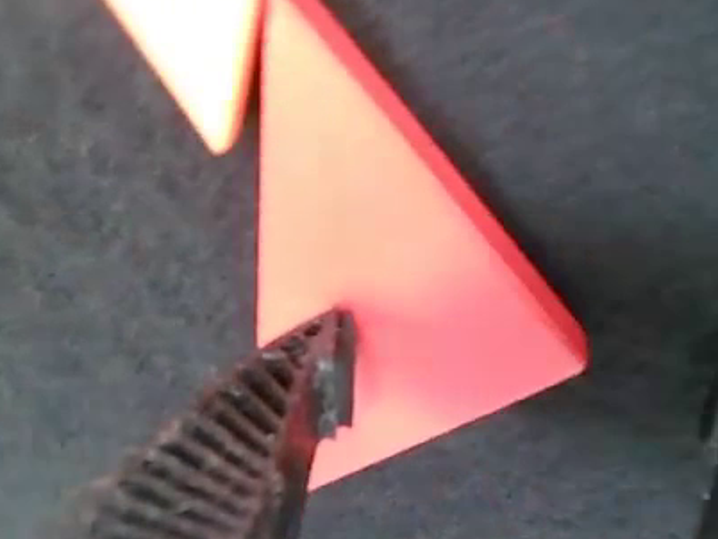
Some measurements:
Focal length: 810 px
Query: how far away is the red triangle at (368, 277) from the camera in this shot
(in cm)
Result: 11.5 centimetres
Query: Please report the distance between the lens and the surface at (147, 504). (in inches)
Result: 3.6 inches
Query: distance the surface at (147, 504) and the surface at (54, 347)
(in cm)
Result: 5.3 centimetres
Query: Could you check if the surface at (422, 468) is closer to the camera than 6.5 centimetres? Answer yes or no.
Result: no
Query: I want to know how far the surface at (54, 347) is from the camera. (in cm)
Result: 13.5 centimetres
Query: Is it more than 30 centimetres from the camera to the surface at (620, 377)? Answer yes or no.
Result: no
